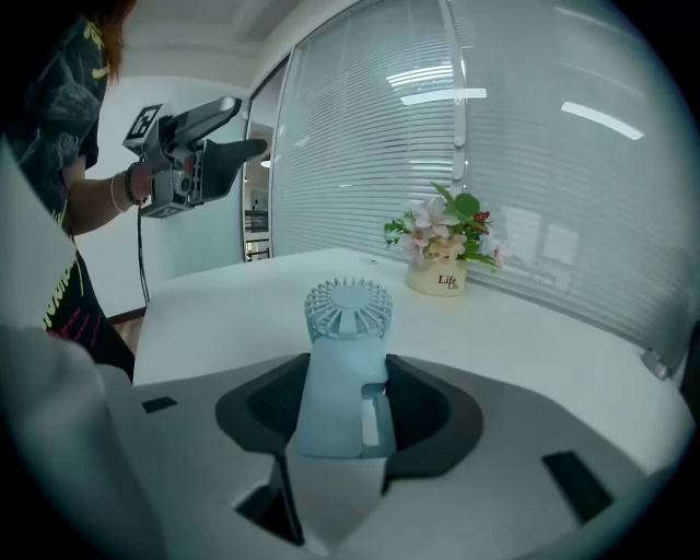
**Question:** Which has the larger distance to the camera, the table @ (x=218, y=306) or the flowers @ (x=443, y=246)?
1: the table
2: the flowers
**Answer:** 2

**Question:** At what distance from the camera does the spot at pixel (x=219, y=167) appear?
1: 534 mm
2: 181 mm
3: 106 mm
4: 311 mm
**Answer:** 2

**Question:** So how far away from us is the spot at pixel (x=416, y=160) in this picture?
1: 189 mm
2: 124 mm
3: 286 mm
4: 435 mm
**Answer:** 4

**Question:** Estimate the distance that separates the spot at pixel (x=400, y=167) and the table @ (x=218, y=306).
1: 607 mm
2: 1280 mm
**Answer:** 1

